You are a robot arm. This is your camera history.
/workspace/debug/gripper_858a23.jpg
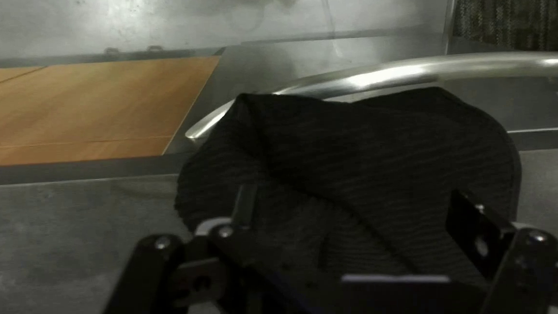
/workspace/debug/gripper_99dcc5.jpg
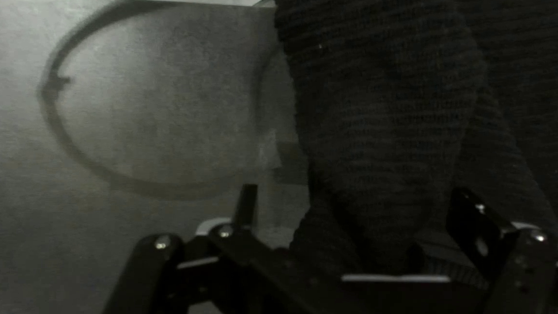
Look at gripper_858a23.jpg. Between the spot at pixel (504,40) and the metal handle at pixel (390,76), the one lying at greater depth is the spot at pixel (504,40).
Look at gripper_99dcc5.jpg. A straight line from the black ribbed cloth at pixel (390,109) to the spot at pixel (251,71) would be 3 inches long.
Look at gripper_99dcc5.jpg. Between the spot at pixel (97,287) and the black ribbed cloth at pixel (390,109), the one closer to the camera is the black ribbed cloth at pixel (390,109).
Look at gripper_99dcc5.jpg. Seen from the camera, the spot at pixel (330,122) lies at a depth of 7 inches.
